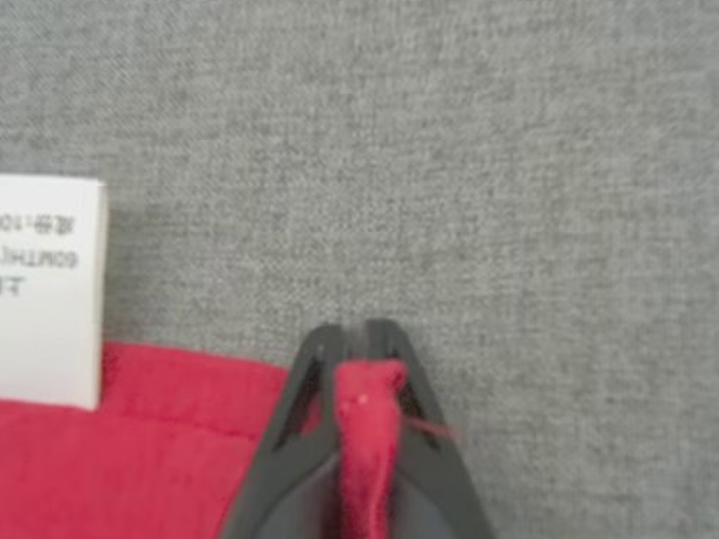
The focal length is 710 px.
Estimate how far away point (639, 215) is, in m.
0.10
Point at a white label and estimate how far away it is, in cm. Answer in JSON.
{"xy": [12, 270], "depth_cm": 10.0}
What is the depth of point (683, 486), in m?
0.08
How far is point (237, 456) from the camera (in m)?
0.10
